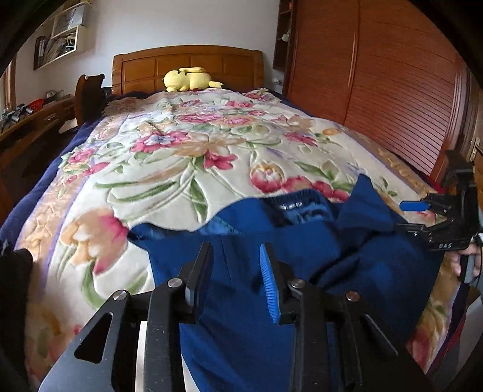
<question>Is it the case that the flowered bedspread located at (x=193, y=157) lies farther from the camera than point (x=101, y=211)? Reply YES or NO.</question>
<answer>YES</answer>
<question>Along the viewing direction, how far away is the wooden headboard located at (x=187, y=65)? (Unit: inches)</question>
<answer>Estimated at 49.3 inches.</answer>
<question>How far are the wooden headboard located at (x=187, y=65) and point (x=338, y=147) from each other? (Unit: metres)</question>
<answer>Just about 1.425 metres.</answer>
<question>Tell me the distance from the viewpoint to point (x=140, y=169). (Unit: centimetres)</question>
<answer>41.1 centimetres or so.</answer>
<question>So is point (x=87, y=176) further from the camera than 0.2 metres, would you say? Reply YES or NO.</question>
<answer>YES</answer>
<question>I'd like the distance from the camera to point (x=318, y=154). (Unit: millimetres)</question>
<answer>563 millimetres or so.</answer>
